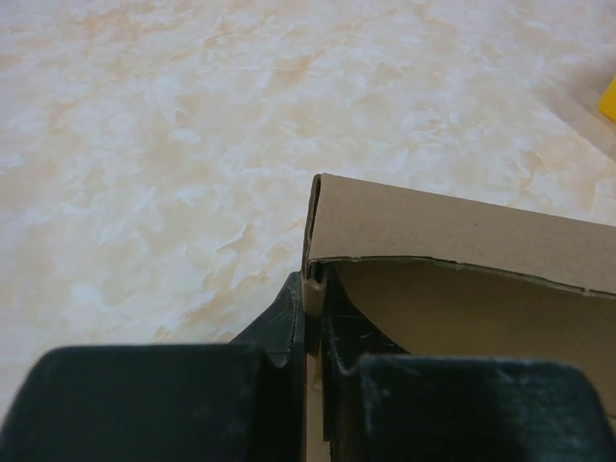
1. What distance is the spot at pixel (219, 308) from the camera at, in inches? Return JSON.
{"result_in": 8.4}
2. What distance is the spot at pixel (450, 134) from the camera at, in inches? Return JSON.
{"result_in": 11.2}
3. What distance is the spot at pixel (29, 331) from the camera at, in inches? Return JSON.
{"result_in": 8.2}
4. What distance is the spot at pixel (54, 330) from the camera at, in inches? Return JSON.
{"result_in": 8.2}
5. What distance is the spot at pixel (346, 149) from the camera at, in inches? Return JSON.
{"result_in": 10.9}
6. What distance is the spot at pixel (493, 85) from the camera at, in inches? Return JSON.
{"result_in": 12.4}
